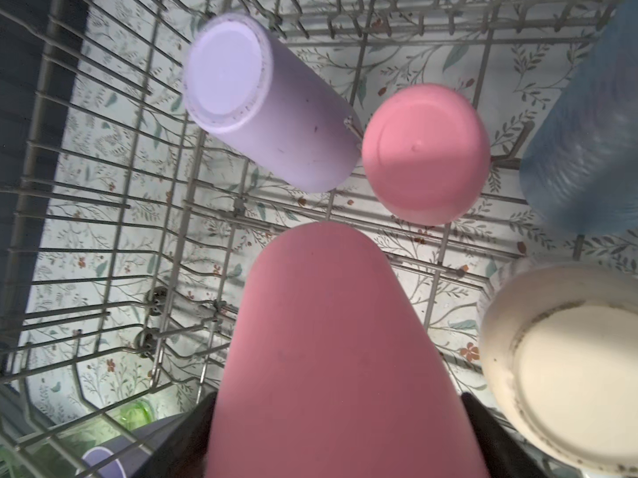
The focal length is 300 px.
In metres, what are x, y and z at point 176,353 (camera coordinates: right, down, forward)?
(-0.184, 0.140, 0.403)

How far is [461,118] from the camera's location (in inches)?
5.31

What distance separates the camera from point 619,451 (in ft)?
0.362

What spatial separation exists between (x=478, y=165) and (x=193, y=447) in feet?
0.488

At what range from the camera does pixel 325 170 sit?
0.776ft

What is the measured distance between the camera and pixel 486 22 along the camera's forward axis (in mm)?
264

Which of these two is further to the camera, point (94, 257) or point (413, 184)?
point (94, 257)

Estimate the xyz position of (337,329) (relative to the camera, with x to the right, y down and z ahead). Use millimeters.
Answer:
(5, 23, 79)

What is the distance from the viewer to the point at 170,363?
1.338 feet

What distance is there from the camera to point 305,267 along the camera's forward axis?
3.93 inches

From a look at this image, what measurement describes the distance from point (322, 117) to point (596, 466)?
8.55 inches

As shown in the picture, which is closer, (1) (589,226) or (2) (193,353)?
(1) (589,226)

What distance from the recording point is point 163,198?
43.6 cm

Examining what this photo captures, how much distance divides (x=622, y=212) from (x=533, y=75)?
15.9 cm

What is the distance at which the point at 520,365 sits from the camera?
0.415ft

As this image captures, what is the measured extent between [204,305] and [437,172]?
1.111 feet

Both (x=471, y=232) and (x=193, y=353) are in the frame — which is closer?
(x=471, y=232)

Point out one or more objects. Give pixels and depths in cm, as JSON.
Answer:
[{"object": "cream cup", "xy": [593, 371], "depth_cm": 11.4}]
